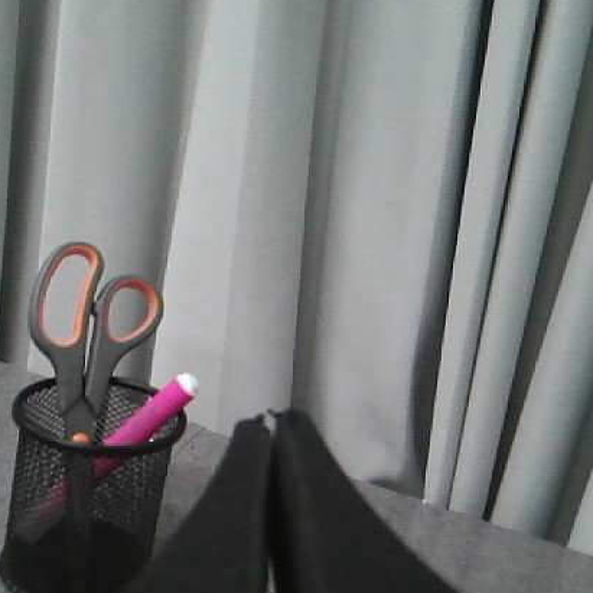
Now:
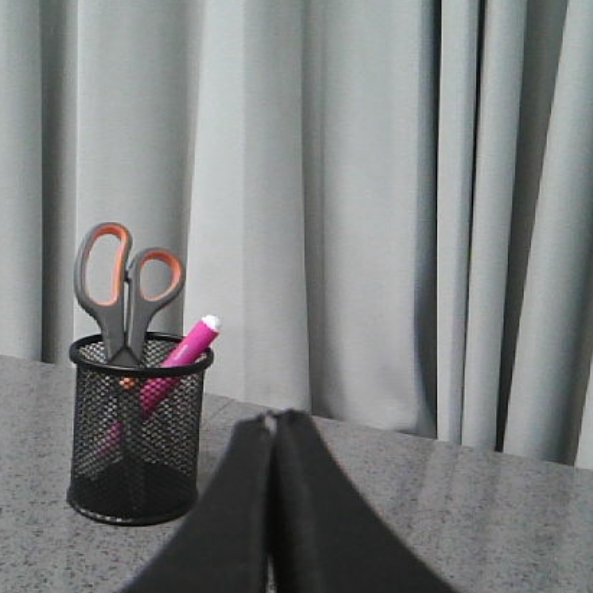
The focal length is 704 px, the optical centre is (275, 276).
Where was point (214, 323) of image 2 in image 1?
[189, 385]
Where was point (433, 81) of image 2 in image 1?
[467, 103]
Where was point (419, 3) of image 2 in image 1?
[463, 12]
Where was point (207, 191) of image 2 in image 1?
[197, 194]
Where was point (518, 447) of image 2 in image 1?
[510, 518]
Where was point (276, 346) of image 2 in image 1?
[256, 376]
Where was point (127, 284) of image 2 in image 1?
[93, 318]
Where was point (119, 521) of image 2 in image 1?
out of view
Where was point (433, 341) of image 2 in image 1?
[430, 387]
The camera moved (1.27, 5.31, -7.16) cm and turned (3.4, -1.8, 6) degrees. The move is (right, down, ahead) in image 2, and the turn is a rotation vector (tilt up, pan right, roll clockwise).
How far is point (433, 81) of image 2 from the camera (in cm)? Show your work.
Match in image 1: (467, 103)
Lens distortion: small
Without the rotation = (467, 103) rotated by (-3.4, 1.8, -6) degrees = (471, 125)
Shift in y = 125 − 81 = 44 px
Pixels from centre = 125 − 276 = -151 px
Depth = (focal length × move down − pixels from centre × move ahead) ÷ shift = (704 × 5.31 − (-151) × (-7.16)) ÷ 44 = (3738.24 − 1081.16) ÷ 44 = 2657.08 ÷ 44 = 60.4 cm
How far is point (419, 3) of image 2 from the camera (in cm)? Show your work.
Match in image 1: (463, 12)
Lens distortion: small
Without the rotation = (463, 12) rotated by (-3.4, 1.8, -6) degrees = (456, 38)
Shift in x = 456 − 419 = 37 px
Pixels from centre = 456 − 275 = 181 px
Depth = (focal length × move right − pixels from centre × move ahead) ÷ shift = (704 × 1.27 − 181 × (-7.16)) ÷ 37 = (894.08 − (-1295.96)) ÷ 37 = 2190.04 ÷ 37 = 59.2 cm
